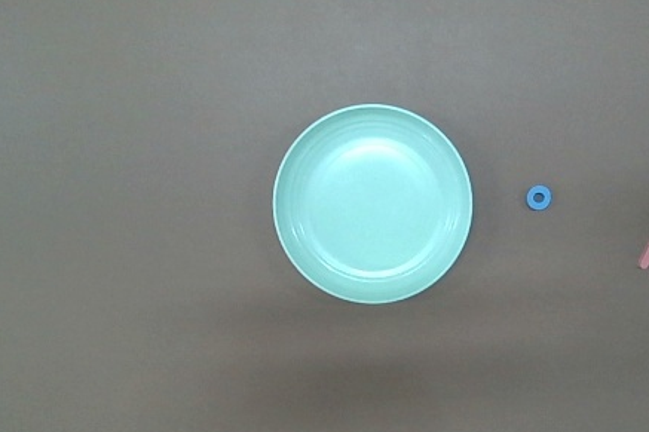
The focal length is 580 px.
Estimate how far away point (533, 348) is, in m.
0.615
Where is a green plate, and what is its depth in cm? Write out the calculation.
Pixel: (372, 202)
Edges: (372, 104), (372, 303)
Size in the image = 303 - 104 = 199 px
Real size ≈ 19.7 cm
Distance from the camera = focal length × real size / size in the image = 580 × 19.7 / 199 = 57.4 cm
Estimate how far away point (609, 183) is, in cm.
58.9
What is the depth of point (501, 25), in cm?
56.4
